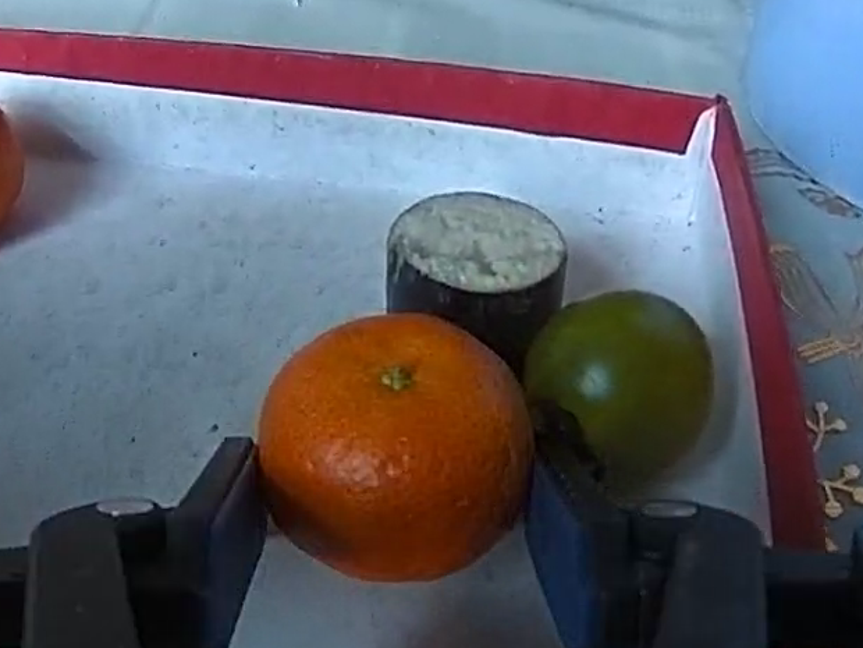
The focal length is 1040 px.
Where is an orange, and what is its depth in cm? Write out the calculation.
Pixel: (397, 436)
Endpoints: (259, 453), (531, 441)
Span in pixels = sqrt((531 - 259)**2 + (453 - 441)**2) = 272 px
Actual span ~ 3.7 cm
Depth = focal length * actual span / span in pixels = 1040 * 3.7 / 272 = 14.1 cm
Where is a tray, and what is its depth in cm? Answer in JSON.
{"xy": [212, 198], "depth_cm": 25.4}
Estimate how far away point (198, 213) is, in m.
0.248
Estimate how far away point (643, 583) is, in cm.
9.4
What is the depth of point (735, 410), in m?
0.180
